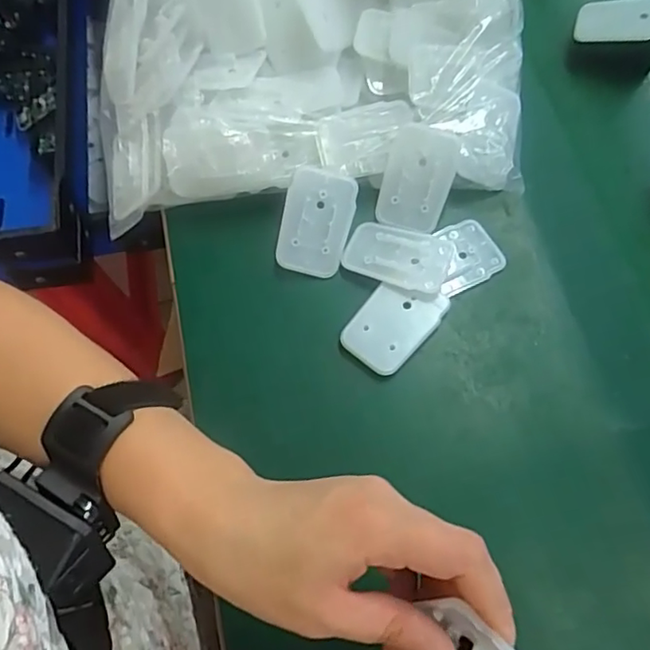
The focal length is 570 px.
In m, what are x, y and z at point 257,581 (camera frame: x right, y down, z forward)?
(-0.026, 0.098, 0.221)

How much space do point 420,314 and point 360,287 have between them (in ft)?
0.141

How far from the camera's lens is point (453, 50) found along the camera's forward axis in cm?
38.2

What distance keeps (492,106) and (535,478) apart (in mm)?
240

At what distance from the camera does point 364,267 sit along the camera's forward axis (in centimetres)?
37.7

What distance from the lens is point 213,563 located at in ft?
0.751

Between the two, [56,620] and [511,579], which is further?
[511,579]

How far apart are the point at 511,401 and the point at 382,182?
16.6 cm

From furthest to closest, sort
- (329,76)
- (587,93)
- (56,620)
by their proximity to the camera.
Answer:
(587,93), (329,76), (56,620)

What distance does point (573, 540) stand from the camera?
1.071ft

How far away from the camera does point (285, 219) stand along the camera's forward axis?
14.96 inches

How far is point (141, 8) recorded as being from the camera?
0.377 m

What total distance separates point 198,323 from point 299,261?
7.8 centimetres

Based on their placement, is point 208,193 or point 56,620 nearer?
point 56,620

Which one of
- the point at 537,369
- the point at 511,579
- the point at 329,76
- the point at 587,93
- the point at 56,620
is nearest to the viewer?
the point at 56,620

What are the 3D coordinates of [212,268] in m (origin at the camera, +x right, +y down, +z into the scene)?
(-0.076, -0.038, 0.387)

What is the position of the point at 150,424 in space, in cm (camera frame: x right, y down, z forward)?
(-8.0, 4.6, 26.5)

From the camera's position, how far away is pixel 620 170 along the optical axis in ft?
1.343

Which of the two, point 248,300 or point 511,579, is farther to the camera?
point 248,300

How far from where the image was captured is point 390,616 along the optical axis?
0.224 metres

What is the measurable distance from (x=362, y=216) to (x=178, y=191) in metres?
0.125

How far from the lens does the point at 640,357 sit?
36.1cm

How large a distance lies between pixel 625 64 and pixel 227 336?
0.354 metres
